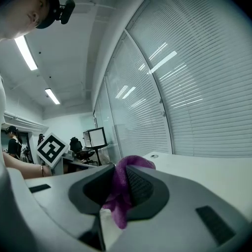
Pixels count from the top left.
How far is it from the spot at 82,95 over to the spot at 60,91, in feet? 4.0 ft.
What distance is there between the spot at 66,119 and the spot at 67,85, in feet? 6.3 ft.
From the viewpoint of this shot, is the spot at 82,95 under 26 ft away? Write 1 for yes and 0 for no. 1
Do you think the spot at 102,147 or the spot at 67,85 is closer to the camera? The spot at 102,147.
